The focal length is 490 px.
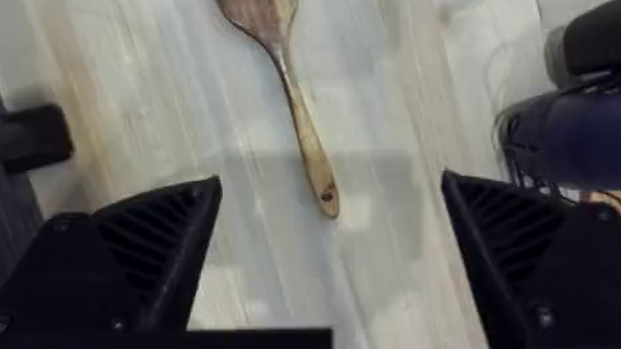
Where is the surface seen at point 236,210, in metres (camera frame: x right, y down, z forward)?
(-0.062, 0.030, 0.418)

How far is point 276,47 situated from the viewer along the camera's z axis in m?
0.39

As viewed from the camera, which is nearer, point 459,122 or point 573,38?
point 573,38

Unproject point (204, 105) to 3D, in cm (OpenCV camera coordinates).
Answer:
(-8.7, -5.7, 40.5)

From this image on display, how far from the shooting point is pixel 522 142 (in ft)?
1.28

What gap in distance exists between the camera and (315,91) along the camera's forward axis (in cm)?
41.1

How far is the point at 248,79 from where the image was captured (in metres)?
0.41

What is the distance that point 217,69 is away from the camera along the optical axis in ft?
1.32

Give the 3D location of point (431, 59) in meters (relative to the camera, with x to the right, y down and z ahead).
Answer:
(0.104, -0.099, 0.414)

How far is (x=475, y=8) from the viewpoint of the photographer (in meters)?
0.41

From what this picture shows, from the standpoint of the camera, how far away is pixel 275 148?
1.358 ft

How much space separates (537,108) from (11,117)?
41.2 cm

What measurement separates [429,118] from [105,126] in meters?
0.27

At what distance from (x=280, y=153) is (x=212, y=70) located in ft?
0.29

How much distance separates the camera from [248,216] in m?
0.42

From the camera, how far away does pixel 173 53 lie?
1.307ft

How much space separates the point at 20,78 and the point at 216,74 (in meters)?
0.15

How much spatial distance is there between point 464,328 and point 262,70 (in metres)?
0.29

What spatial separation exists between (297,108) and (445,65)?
135 mm
